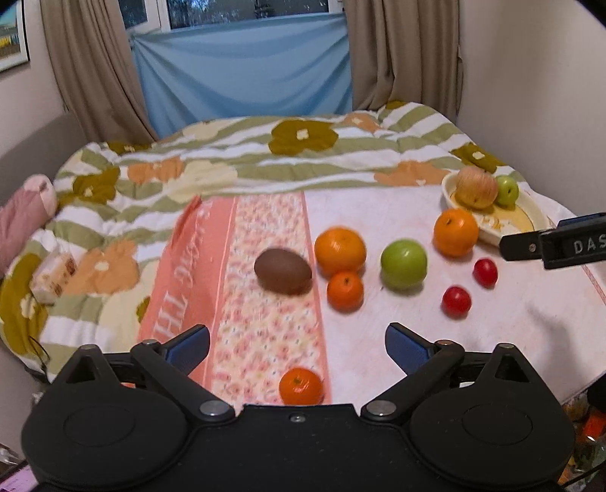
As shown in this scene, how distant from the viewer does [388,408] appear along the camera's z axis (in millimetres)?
61

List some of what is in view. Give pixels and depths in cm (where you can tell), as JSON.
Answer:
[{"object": "small packet", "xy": [53, 273]}, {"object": "cloth", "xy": [265, 322], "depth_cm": 28.4}]

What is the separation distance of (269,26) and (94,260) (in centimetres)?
136.0

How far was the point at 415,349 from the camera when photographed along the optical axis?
109 millimetres

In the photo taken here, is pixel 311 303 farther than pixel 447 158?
No

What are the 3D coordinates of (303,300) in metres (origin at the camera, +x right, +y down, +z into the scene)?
(0.005, 0.040, 0.302)

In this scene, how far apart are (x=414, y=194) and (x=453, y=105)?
1.320m

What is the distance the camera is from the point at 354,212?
40.7 centimetres

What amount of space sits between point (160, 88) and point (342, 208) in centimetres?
144.9

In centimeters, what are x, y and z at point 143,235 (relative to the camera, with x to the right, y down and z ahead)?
(-45.5, -8.1, 74.0)

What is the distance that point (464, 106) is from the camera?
3.934ft

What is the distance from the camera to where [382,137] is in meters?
0.999

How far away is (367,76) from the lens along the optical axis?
1.149m

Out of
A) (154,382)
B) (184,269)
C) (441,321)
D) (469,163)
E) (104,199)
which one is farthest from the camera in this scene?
(469,163)

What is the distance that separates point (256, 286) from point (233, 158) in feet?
2.560

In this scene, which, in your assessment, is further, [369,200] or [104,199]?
[104,199]

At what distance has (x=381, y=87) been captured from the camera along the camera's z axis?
3.689 ft

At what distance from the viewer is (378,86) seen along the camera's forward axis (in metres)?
1.125
